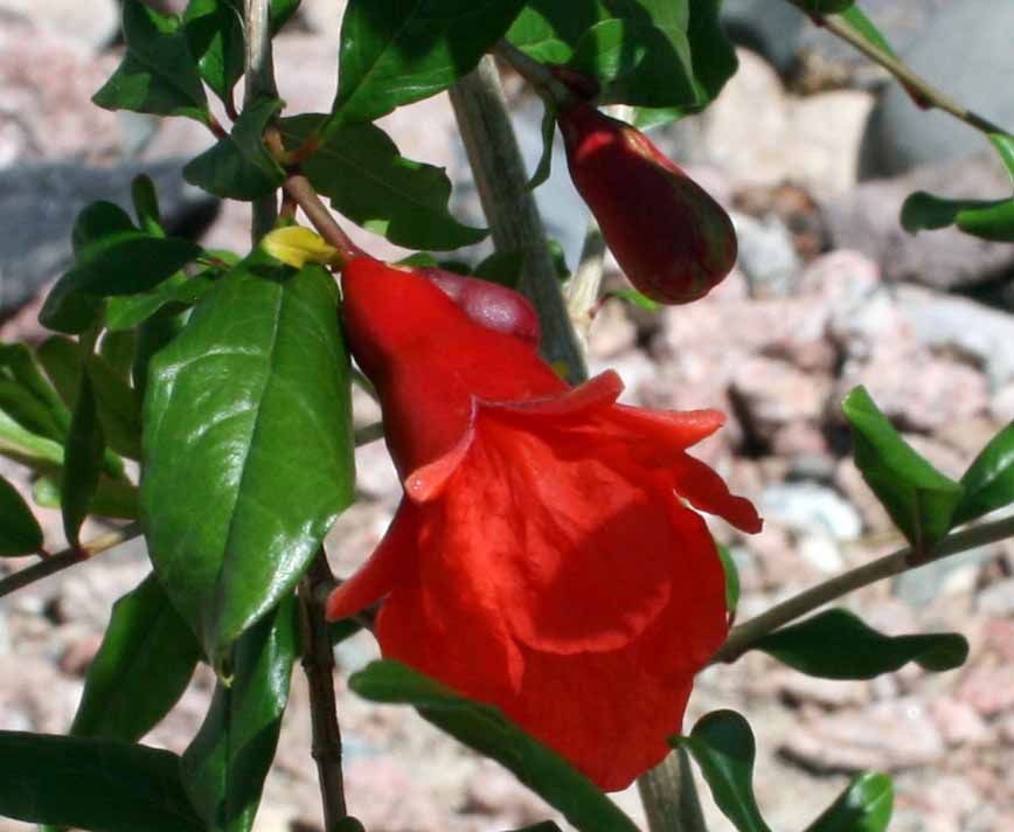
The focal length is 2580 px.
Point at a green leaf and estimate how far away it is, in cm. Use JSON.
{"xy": [247, 445], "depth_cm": 24.6}
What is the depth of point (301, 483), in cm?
24.4
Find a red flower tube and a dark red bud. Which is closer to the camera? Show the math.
Red flower tube: at (537, 529), depth: about 26.1 cm
Dark red bud: at (647, 209), depth: about 29.1 cm
Comparison: 26.1 < 29.1
Closer: red flower tube
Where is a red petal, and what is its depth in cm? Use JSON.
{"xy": [377, 568], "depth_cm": 25.4}
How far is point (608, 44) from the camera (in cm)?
29.2
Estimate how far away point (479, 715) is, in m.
0.237
